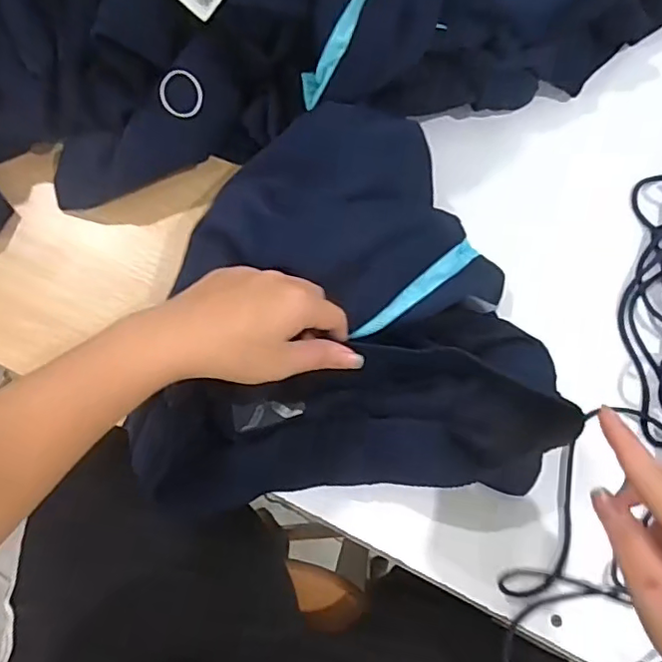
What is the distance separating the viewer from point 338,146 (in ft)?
1.385

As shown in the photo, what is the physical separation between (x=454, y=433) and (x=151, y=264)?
0.932 feet

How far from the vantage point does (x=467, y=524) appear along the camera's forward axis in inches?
16.70

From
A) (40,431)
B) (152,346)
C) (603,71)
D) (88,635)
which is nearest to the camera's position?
(40,431)

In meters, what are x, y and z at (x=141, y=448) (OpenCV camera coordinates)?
(-0.138, 0.085, 0.408)

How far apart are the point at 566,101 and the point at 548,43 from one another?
0.067 m

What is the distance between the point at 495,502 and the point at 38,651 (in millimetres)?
356

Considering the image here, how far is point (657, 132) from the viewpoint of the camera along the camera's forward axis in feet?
1.719

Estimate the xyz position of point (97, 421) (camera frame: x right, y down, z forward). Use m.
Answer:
(-0.124, 0.048, 0.299)

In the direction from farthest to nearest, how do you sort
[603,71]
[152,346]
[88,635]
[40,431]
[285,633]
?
[603,71] → [285,633] → [88,635] → [152,346] → [40,431]

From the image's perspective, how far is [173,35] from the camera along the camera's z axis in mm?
442

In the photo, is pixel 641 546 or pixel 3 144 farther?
pixel 3 144

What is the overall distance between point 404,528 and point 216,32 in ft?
1.342

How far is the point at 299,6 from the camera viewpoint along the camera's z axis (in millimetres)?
398

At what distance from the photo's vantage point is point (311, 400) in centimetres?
42.2

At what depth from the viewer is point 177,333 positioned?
0.311m

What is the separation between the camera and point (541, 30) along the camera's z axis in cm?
46.8

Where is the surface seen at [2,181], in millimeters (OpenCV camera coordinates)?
(-282, -128, 484)

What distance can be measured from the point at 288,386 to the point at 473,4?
13.16 inches

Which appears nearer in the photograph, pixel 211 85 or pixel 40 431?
pixel 40 431

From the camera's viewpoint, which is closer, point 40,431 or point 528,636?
point 40,431

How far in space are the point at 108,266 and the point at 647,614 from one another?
1.467ft

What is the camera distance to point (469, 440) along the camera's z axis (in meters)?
0.410
